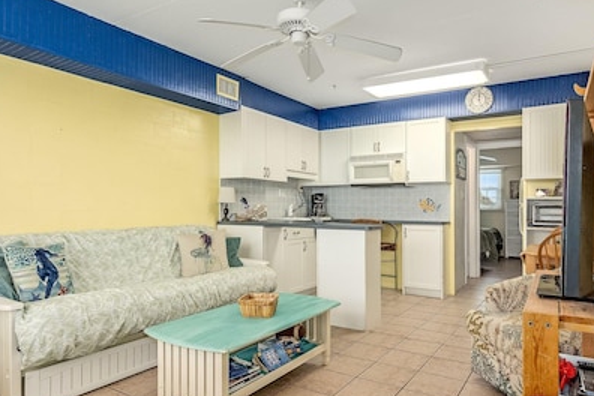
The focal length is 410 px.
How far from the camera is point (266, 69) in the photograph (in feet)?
15.0

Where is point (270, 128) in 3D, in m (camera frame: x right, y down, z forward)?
(-0.32, -0.89, 5.27)

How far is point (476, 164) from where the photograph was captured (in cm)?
682

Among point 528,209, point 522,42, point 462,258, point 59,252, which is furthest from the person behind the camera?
point 462,258

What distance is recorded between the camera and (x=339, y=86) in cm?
510

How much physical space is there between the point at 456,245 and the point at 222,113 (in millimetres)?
3533

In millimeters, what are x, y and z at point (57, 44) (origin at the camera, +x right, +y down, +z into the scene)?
(-1770, -1142, 3209)

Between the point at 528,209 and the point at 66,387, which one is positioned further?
the point at 528,209

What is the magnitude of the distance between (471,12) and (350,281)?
8.22 ft

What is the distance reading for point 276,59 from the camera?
424cm

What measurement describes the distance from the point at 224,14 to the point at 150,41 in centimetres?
95

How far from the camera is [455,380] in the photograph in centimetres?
265

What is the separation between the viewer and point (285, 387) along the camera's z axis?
8.66 feet

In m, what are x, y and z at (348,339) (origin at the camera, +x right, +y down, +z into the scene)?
(0.47, 1.25, 3.52)

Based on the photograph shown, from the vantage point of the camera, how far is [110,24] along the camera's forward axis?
3554mm

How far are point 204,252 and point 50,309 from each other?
5.15 ft

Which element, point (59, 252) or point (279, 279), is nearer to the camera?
point (59, 252)

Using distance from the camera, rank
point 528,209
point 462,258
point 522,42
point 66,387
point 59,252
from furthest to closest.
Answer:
1. point 462,258
2. point 528,209
3. point 522,42
4. point 59,252
5. point 66,387

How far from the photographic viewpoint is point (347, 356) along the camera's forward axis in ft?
10.3

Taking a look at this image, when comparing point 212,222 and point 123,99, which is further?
point 212,222

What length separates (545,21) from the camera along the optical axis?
3.24m

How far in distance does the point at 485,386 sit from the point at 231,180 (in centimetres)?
367

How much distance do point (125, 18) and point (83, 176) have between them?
4.52 feet
